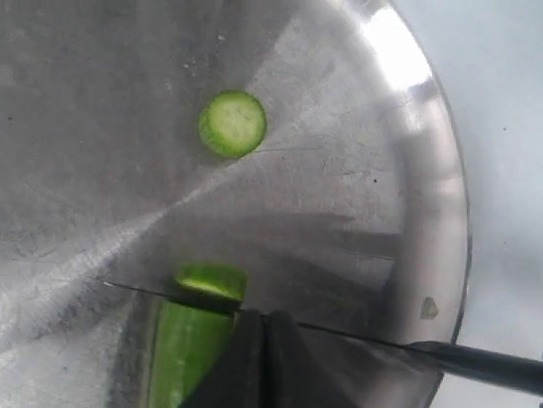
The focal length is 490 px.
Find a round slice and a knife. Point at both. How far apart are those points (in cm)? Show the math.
Round slice: at (233, 123), depth ≈ 17.8 cm
Knife: at (360, 340), depth ≈ 19.3 cm
Gap in the image plane ≈ 9.6 cm
Depth gap = 19.3 − 17.8 = 1.5 cm
Straight-line distance = √(gap in the image plane² + depth gap²) = √(9.6² + 1.5²) = 9.7 cm
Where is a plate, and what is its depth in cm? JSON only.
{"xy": [439, 228], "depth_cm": 21.6}
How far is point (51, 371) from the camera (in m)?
0.156
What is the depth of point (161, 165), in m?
0.175
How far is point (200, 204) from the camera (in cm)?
17.8
